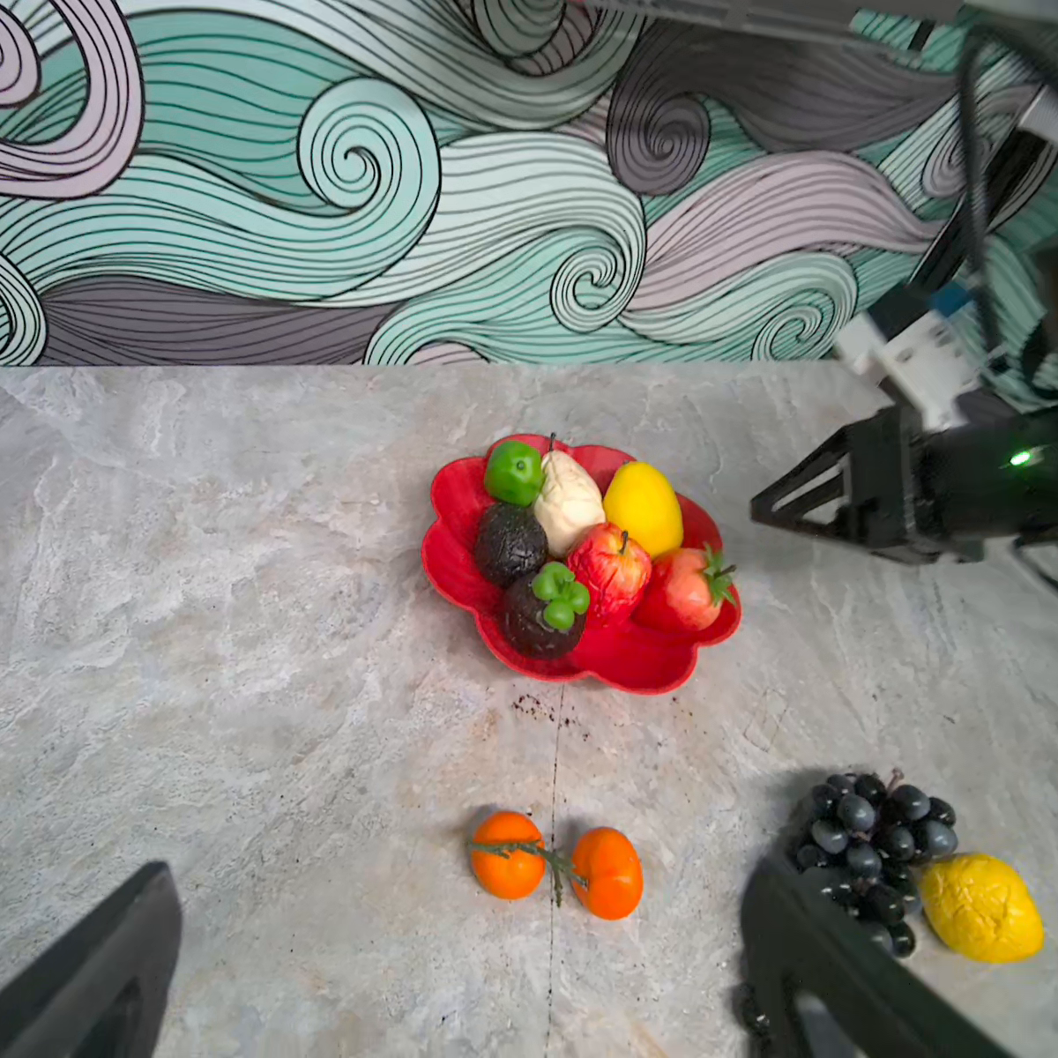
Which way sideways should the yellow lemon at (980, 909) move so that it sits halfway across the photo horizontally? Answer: left
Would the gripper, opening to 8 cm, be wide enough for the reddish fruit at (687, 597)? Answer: yes
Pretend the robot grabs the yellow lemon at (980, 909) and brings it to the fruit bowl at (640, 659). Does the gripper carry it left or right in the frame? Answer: left
